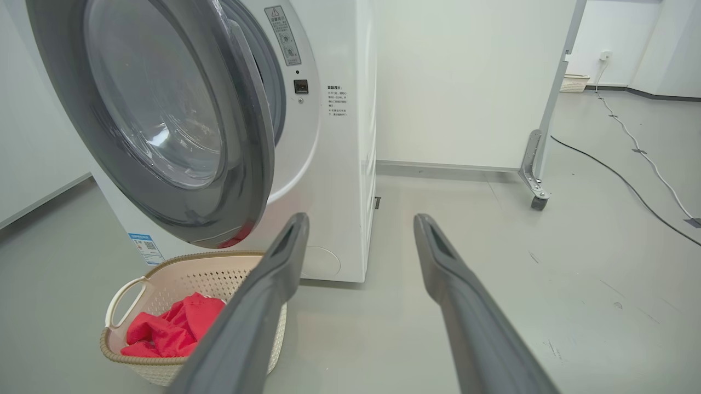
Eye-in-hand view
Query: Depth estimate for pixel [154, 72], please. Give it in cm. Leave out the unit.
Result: 45.6
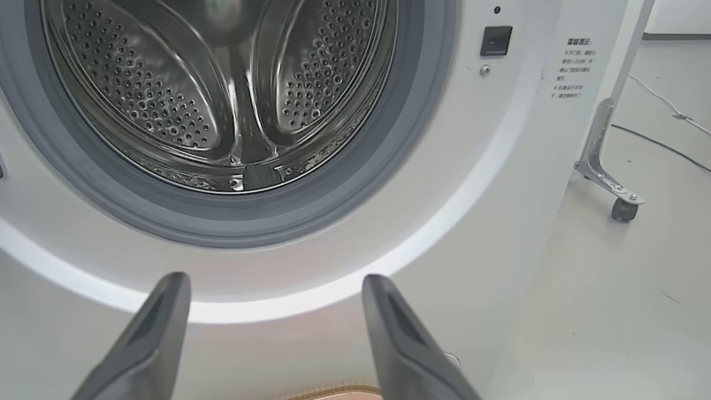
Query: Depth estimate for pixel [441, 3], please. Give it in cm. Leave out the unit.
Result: 31.7
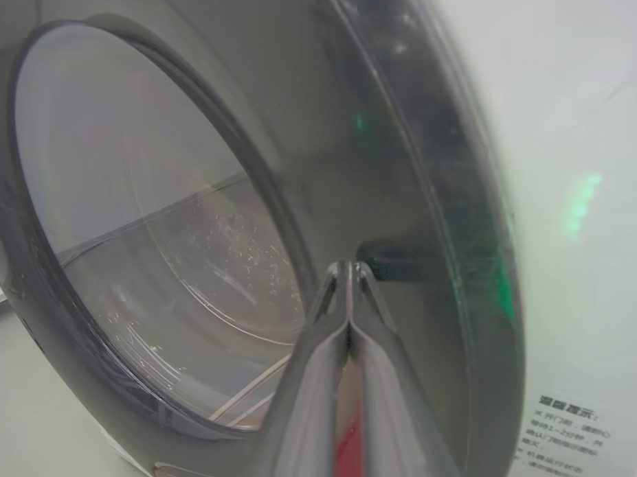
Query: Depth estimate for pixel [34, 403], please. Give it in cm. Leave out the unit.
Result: 64.3
